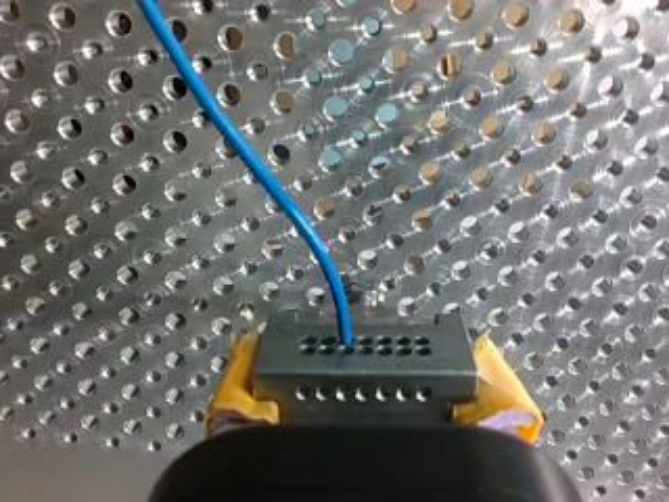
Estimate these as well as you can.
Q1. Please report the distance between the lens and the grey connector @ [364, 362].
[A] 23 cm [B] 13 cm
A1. [B] 13 cm

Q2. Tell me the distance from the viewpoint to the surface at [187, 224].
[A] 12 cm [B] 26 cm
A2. [B] 26 cm

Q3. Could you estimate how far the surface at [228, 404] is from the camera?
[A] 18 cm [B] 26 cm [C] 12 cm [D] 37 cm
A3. [C] 12 cm

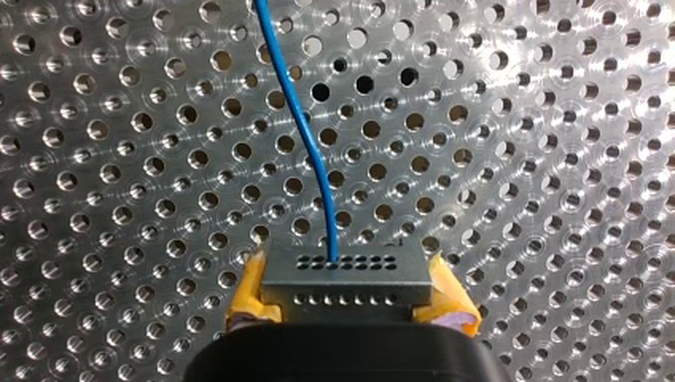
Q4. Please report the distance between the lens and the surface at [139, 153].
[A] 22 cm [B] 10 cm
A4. [A] 22 cm

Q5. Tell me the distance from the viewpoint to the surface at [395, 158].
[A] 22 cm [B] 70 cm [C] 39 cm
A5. [A] 22 cm

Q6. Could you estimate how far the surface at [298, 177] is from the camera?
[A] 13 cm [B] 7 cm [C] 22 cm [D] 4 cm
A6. [C] 22 cm

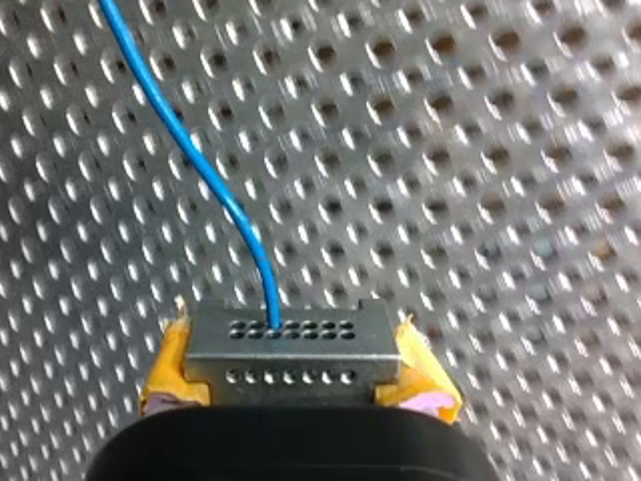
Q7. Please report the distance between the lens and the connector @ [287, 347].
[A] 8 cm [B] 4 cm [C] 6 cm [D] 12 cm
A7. [D] 12 cm

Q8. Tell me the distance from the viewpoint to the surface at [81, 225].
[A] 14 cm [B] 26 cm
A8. [B] 26 cm

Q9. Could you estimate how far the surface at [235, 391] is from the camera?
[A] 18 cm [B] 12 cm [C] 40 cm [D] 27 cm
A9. [B] 12 cm

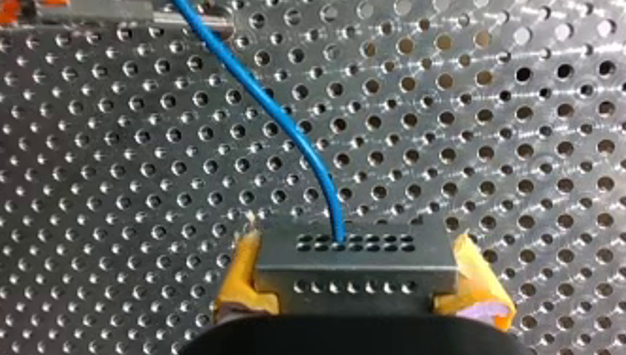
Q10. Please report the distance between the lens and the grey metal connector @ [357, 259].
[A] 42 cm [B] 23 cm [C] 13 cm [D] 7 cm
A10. [C] 13 cm

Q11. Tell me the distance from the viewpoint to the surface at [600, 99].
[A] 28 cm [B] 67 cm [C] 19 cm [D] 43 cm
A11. [A] 28 cm

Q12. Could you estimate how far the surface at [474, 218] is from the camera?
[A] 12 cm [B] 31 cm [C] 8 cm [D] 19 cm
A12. [B] 31 cm

